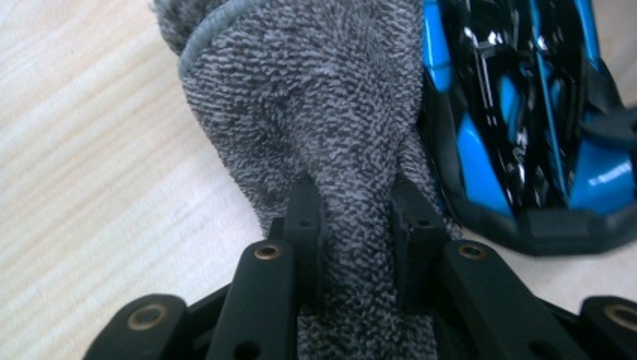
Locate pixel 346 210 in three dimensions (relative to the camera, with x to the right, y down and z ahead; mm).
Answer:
(7, 8, 83)

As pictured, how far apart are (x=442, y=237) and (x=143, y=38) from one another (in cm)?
14.7

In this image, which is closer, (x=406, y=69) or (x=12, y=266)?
(x=406, y=69)

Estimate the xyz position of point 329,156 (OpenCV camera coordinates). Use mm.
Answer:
(3, -6, 86)

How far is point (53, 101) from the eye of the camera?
5.48 inches

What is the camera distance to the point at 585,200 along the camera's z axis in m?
0.095

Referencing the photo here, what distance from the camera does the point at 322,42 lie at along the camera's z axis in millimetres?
83

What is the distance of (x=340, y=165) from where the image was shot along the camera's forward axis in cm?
8.5

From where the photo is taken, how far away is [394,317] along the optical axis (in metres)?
0.081

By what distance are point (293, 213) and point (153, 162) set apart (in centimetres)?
8.3

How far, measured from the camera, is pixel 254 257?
0.224 feet

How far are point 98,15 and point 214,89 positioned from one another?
0.347ft

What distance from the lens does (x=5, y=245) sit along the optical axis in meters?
0.129

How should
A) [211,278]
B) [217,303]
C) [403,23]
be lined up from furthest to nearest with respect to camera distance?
[211,278], [403,23], [217,303]

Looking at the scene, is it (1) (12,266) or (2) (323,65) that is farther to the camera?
(1) (12,266)

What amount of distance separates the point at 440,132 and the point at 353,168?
36mm

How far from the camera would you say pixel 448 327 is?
67 mm
